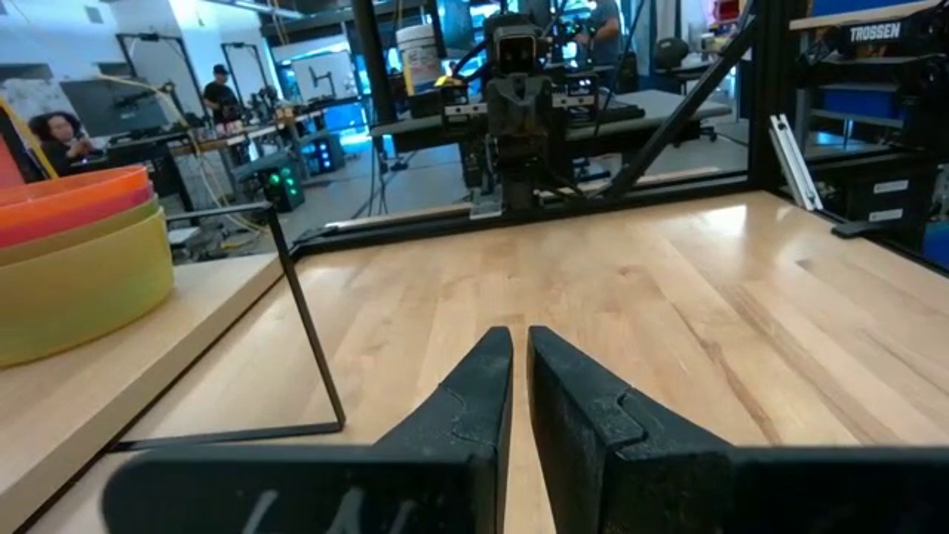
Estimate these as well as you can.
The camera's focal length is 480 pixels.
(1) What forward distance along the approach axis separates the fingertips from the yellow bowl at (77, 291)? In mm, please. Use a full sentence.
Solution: For the fingertips to be even with the yellow bowl at (77, 291), the arm must advance 102 millimetres.
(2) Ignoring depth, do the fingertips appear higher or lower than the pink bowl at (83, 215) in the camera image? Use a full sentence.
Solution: In the camera image, the fingertips appear lower than the pink bowl at (83, 215).
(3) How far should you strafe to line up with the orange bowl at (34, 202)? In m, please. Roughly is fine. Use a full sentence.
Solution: Taken left-right from the claw, the orange bowl at (34, 202) is located 0.20 metres left.
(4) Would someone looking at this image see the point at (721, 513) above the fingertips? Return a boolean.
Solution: False.
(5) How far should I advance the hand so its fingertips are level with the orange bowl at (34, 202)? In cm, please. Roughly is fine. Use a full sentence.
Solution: The orange bowl at (34, 202) lies ahead of the gripper tips, along the gripper axis, by 10 centimetres.
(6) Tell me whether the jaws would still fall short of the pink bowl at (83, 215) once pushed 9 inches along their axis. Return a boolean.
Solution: false
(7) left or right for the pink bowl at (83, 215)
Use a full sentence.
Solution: The pink bowl at (83, 215) lies to the gripper's left.
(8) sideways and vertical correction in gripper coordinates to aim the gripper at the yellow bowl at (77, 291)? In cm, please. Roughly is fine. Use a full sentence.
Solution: The sideways and vertical offset from the gripper's axis to the yellow bowl at (77, 291) is 19 centimetres left and 3 centimetres down.
